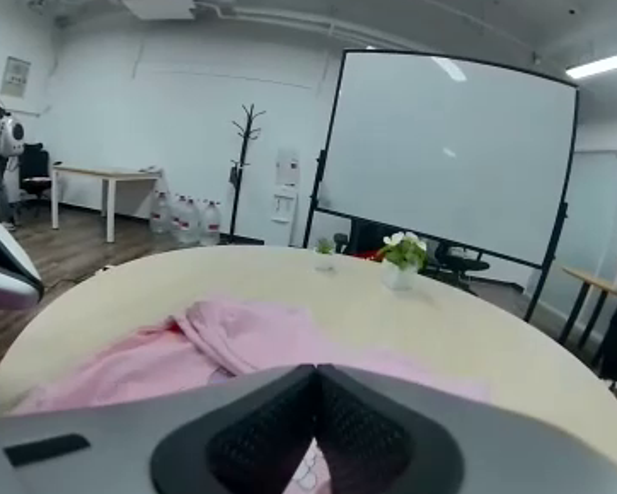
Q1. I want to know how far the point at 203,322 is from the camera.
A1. The camera is 31.2 cm from the point at 203,322.

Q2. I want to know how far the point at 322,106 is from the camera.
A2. The camera is 296.0 cm from the point at 322,106.

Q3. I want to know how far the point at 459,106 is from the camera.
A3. The camera is 98.3 cm from the point at 459,106.

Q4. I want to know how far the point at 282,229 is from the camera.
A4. The camera is 313.0 cm from the point at 282,229.

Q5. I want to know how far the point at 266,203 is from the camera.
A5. The camera is 316.0 cm from the point at 266,203.

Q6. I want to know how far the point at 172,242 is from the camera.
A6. The camera is 286.4 cm from the point at 172,242.

